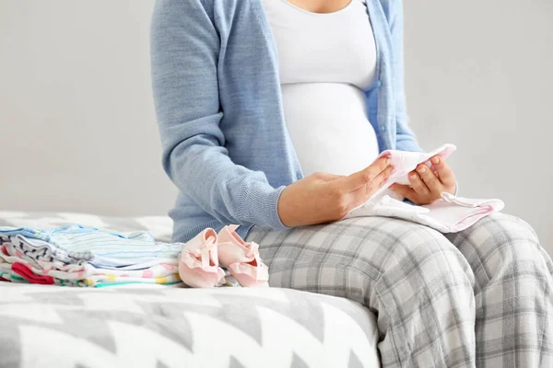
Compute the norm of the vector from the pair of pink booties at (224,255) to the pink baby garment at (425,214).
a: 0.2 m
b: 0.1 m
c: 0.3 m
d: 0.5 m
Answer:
c
